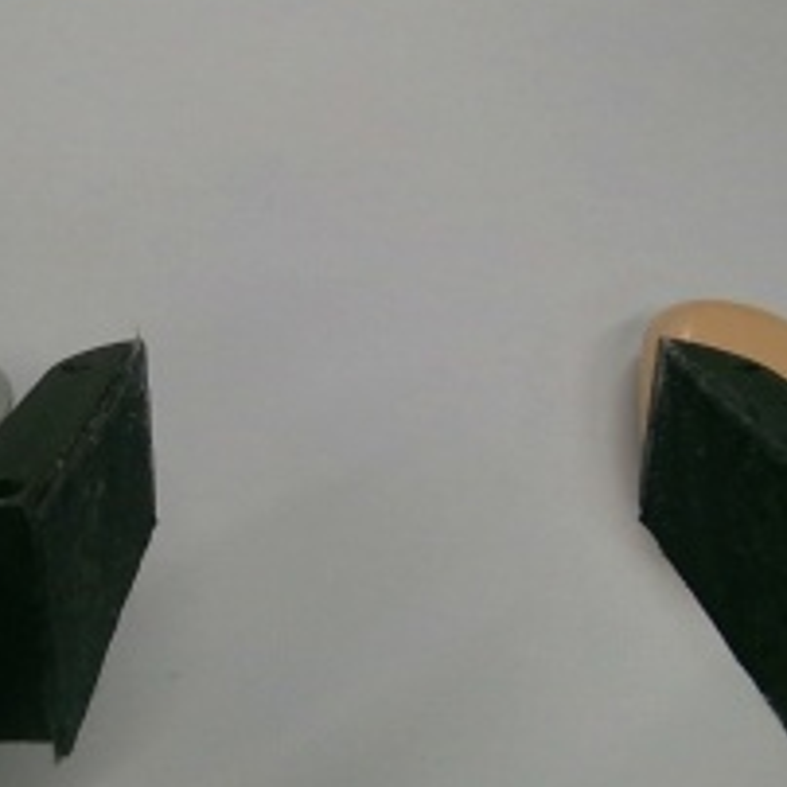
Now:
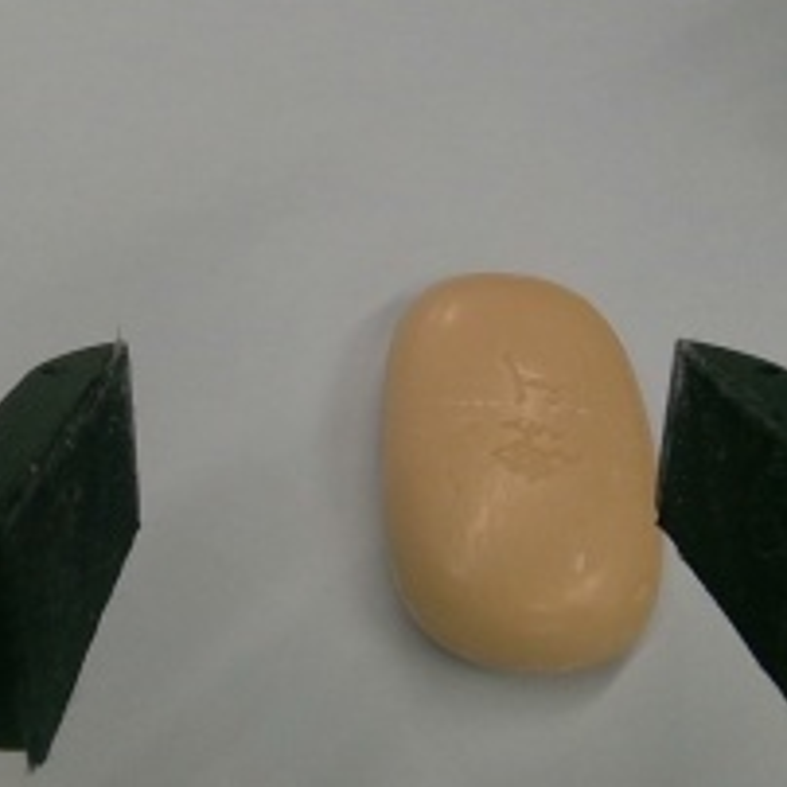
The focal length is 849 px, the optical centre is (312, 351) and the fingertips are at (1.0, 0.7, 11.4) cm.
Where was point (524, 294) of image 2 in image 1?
[747, 320]
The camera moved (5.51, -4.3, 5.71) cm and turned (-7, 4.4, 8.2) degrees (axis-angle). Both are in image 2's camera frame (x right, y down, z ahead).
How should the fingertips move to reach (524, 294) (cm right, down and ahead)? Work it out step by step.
Same point in image 1: (747, 320)
Lens distortion: small
Corrected for the turn = (747, 320) rotated by (7, -4.4, -8.2) degrees = (658, 162)
Parallax in x = 658 - 524 = 134 px
Pixels from centre = 658 - 312 = 346 px
Depth = (focal length * move right - pixels from centre * move ahead) / parallax = (849 * 5.51 - 346 * 5.71) / 134 = (4677.99 - 1975.66) / 134 = 2702.33 / 134 = 20.2 cm
Right of the camera = (x - centre x) * depth / focal length = (524 - 312) * 20.2 / 849 = 5.0 cm
Down from the camera = (y - centre y) * depth / focal length = (294 - 351) * 20.2 / 849 = -1.4 cm
Offset = (right, down, depth) - fingertips = (5.0, -1.4, 20.2) - (1.0, 0.7, 11.4) = (4.0, -2.1, 8.8) cm
Would the fingertips close on that exact spot? no
